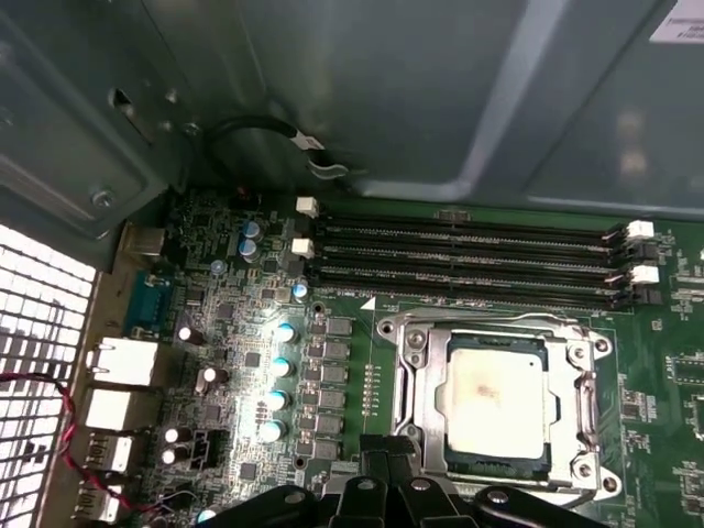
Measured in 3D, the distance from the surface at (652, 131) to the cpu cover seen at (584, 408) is 10.9 cm.
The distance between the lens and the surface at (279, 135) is 17.2 cm.
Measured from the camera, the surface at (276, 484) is 18.0 cm away.
